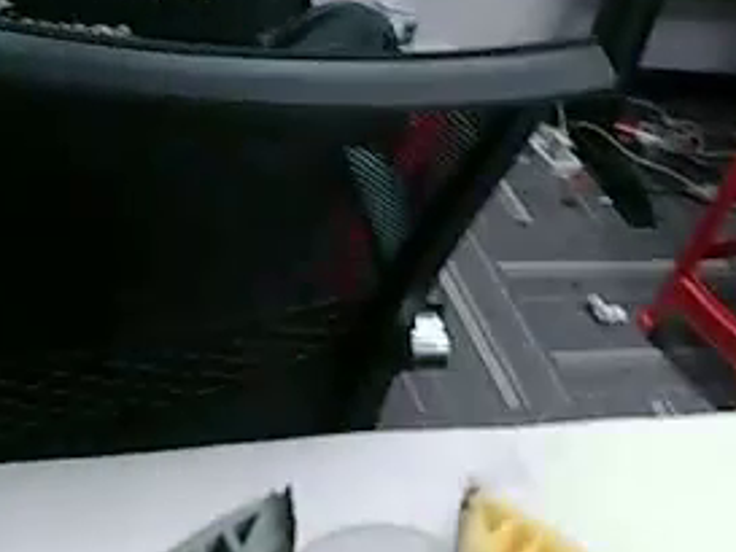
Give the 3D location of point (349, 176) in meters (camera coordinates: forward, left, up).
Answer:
(0.758, 0.012, 0.062)

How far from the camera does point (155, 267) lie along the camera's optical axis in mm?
737

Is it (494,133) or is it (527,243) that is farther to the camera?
(527,243)

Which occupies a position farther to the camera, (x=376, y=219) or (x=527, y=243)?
(x=527, y=243)

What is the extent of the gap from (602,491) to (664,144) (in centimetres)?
198.0

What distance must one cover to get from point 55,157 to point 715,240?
1580mm

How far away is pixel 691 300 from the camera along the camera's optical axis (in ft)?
6.477

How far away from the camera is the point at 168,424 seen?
83.5 centimetres

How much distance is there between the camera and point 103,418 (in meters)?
0.802

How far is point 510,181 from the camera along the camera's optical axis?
229.6 cm

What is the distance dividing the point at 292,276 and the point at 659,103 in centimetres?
202.2

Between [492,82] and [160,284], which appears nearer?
[492,82]

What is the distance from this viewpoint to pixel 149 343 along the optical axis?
0.789m

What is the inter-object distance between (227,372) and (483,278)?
1234mm

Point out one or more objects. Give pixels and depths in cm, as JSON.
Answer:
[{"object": "black chair", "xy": [41, 211], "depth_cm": 67.7}]

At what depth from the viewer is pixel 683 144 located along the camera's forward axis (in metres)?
2.529

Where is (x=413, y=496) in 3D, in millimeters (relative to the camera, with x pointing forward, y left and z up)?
(605, -23, -110)

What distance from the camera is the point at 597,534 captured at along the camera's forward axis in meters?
0.611
